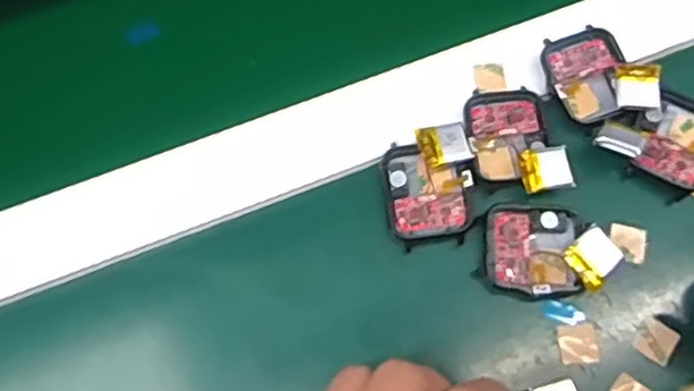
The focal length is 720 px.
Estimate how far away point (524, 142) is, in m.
0.320
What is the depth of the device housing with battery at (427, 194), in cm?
31.8
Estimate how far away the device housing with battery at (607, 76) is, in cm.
33.8
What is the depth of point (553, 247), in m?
0.299
